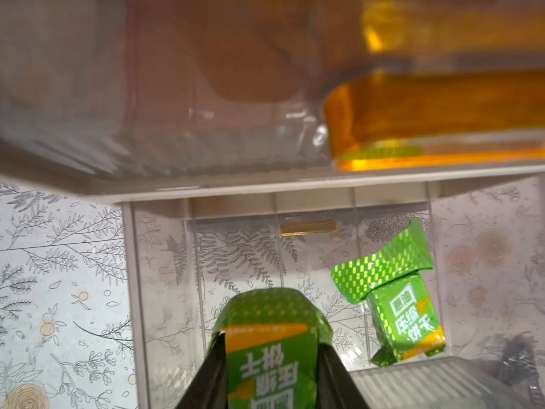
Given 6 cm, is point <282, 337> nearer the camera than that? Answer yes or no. no
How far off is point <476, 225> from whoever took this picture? roughly 24.1 cm
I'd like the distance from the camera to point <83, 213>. roughly 23.0 cm
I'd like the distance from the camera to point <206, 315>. roughly 22.1 cm
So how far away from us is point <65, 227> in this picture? roughly 22.8 cm
